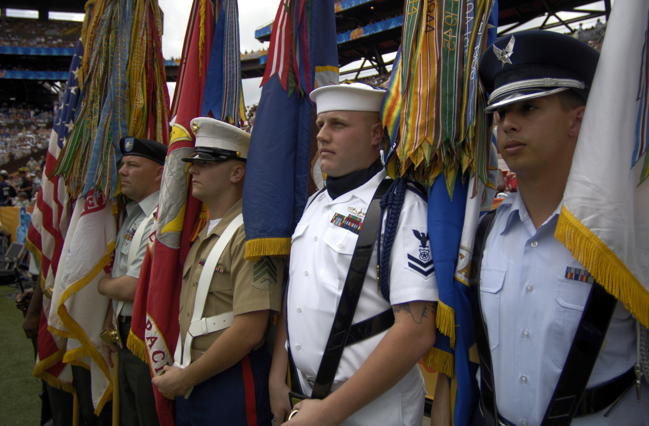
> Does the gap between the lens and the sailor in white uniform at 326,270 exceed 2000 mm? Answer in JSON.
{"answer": false}
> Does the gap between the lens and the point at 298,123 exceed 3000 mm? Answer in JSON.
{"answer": false}
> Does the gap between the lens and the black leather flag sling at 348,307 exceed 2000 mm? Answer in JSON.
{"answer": false}
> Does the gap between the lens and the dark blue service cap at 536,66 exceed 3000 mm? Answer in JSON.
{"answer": false}
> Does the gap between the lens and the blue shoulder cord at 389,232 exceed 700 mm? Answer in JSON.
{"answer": true}
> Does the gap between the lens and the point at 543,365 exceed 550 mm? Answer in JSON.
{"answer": true}
